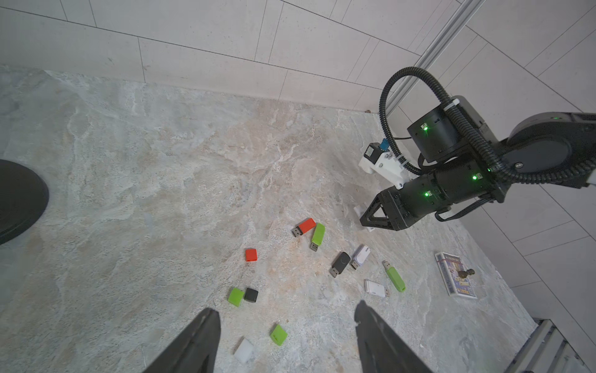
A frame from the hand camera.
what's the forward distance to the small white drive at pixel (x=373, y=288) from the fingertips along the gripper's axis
19.5 centimeters
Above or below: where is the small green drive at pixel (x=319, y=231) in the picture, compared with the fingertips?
above
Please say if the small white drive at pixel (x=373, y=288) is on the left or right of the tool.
right
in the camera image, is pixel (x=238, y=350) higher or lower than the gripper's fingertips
lower
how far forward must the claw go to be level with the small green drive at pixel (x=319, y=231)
25.3 centimeters
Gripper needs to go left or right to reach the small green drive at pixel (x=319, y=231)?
right
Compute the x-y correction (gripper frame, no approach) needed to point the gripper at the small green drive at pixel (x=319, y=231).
right: 5.6 centimeters, down: 14.1 centimeters
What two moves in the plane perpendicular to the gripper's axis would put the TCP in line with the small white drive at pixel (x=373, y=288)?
right: 14.8 centimeters, down: 21.4 centimeters
